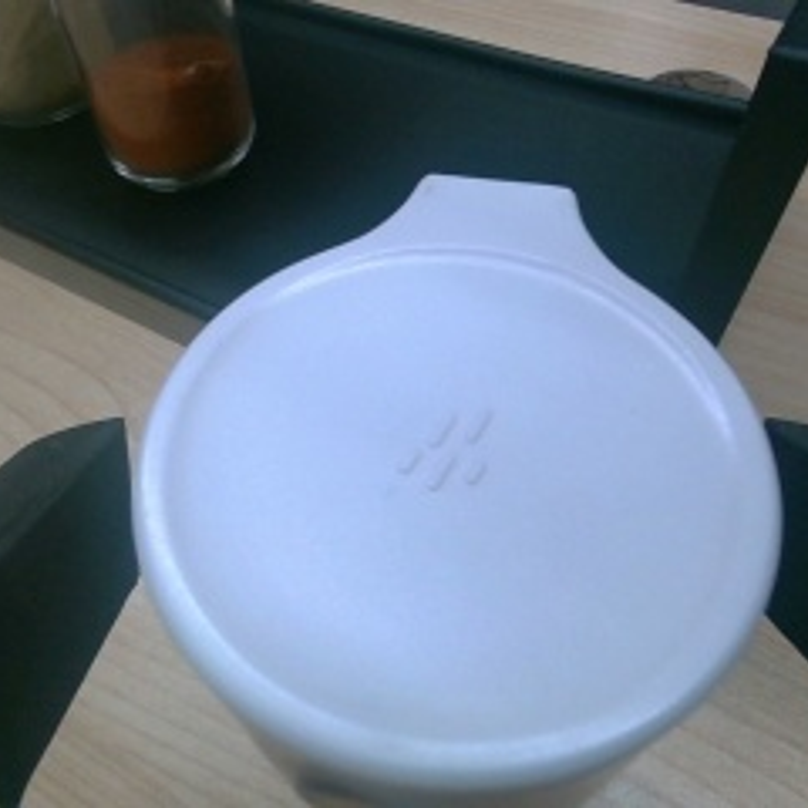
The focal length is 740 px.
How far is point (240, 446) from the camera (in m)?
0.09
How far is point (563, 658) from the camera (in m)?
0.09
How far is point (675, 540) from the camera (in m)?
0.08
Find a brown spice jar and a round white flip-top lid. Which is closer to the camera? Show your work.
Brown spice jar: pixel (166, 89), depth ≈ 30.1 cm
Round white flip-top lid: pixel (459, 499), depth ≈ 8.2 cm
Compare the depths: 8.2 < 30.1
Answer: round white flip-top lid
